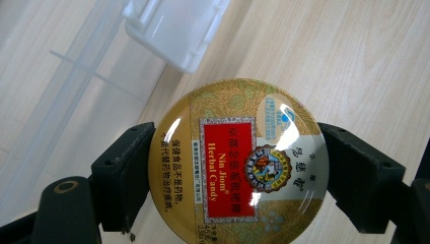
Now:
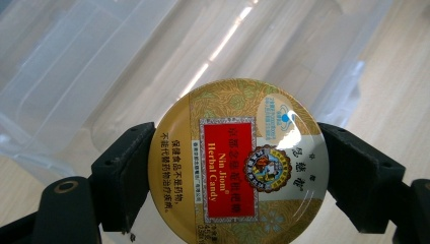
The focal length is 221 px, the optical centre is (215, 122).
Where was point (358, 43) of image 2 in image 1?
out of view
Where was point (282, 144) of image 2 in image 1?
moved
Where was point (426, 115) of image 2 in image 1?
[344, 21]
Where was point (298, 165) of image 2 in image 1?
moved
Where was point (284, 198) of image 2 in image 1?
moved
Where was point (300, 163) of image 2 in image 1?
moved
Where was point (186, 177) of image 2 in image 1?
moved
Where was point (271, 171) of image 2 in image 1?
moved
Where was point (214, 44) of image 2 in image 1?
out of view
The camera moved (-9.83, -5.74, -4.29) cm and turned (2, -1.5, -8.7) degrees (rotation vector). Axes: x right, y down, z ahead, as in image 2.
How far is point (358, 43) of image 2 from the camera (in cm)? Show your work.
Same point in image 1: out of view, so can't triangulate
Depth by eye ≈ 25.6 cm
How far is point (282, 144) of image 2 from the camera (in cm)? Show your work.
Same point in image 1: it moved, so can't triangulate
Depth by eye ≈ 7.8 cm
